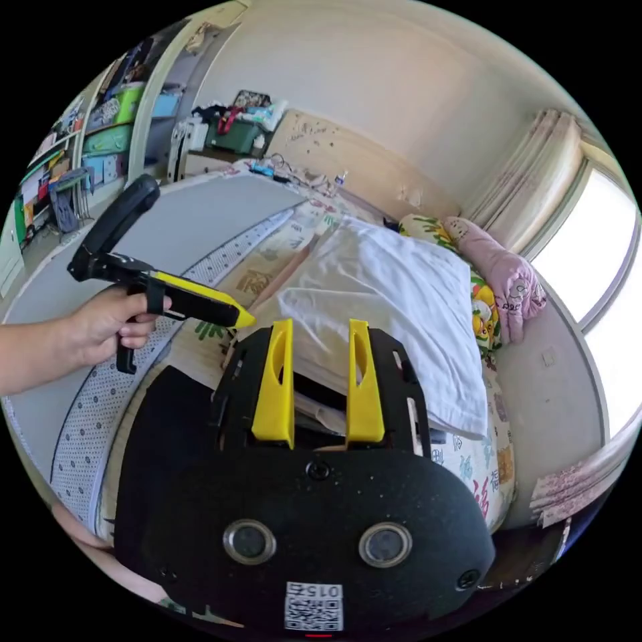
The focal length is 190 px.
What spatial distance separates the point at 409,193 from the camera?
2.051 meters

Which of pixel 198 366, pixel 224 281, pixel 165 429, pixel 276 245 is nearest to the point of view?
pixel 165 429

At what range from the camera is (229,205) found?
2.677 feet

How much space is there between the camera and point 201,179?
0.937m

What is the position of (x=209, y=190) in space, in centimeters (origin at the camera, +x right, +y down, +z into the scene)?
(-68.9, -84.2, 85.6)

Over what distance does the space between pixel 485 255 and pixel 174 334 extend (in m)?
1.656

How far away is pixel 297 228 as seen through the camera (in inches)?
37.74

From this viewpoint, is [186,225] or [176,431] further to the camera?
[186,225]

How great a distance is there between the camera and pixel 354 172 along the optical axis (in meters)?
1.968

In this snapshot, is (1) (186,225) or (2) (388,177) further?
(2) (388,177)

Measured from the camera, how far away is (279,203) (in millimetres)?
1085

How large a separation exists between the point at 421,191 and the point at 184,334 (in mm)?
3014

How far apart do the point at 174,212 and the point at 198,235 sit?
24.9cm

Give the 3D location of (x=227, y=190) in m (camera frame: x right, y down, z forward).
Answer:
(-0.609, -0.881, 0.934)

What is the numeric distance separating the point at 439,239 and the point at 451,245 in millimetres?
113

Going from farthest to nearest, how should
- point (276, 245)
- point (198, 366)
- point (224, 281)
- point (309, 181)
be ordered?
point (309, 181)
point (276, 245)
point (224, 281)
point (198, 366)

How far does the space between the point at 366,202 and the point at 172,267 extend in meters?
2.532

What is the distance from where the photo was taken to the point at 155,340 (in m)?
0.316

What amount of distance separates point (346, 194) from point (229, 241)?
83.89 inches

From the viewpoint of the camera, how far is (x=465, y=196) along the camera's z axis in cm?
189.9

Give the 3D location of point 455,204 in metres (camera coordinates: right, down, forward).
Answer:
(1.944, -1.801, 2.011)

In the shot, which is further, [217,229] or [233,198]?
[233,198]

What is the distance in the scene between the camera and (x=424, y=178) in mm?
1875
